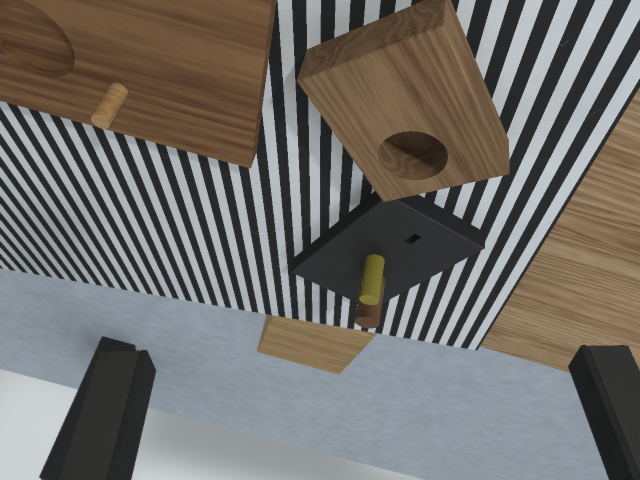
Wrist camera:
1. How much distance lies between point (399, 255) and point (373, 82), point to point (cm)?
12.2
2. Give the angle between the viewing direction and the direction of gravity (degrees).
56
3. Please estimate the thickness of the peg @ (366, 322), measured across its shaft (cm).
1.4
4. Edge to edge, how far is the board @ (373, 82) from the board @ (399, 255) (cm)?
0.5
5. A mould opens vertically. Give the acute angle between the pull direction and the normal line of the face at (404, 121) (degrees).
0
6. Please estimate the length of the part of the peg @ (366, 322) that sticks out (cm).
2.8
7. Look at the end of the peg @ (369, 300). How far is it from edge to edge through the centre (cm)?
1.0
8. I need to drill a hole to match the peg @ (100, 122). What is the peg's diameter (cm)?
0.7
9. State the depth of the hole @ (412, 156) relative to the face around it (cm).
1.8
